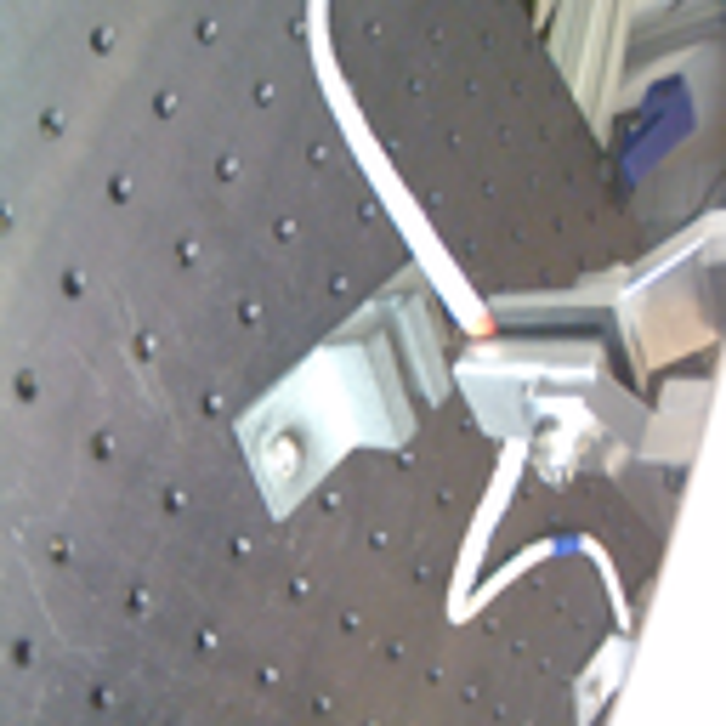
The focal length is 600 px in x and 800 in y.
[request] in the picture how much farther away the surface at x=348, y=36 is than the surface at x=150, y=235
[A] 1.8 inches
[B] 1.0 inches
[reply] A
